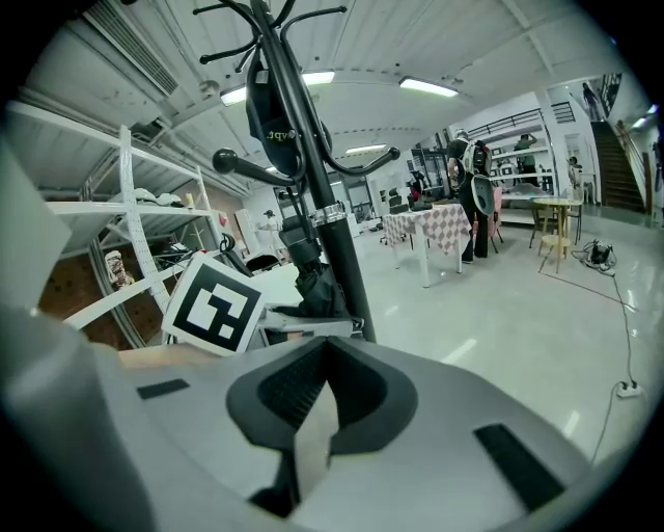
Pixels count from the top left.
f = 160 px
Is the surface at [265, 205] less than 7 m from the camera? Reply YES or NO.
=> YES
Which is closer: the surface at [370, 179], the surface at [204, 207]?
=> the surface at [204, 207]
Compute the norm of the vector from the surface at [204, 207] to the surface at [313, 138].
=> 1.84 m
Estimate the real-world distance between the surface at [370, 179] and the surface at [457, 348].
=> 5.07 m
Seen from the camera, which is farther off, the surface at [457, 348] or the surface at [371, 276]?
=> the surface at [371, 276]
